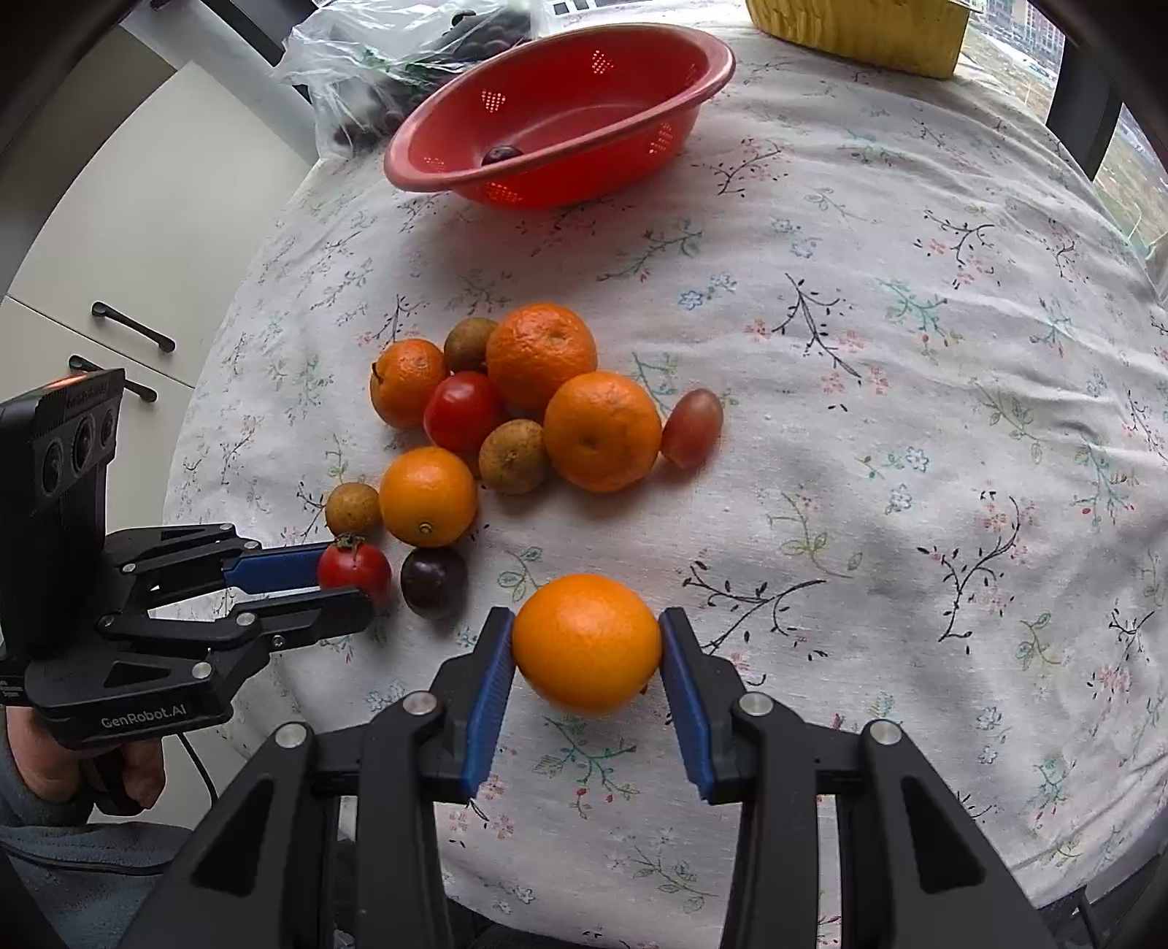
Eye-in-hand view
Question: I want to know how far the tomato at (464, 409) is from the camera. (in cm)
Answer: The distance from the camera to the tomato at (464, 409) is 15.1 cm.

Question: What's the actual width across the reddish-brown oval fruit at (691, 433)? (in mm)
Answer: The width of the reddish-brown oval fruit at (691, 433) is 16 mm.

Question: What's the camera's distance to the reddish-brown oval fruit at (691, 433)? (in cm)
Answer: Measured from the camera, the reddish-brown oval fruit at (691, 433) is 13.6 cm away.

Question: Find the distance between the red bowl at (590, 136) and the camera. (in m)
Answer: The red bowl at (590, 136) lies at roughly 0.125 m from the camera.

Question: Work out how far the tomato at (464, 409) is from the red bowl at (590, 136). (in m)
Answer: A straight line from the tomato at (464, 409) to the red bowl at (590, 136) would be 0.115 m long.

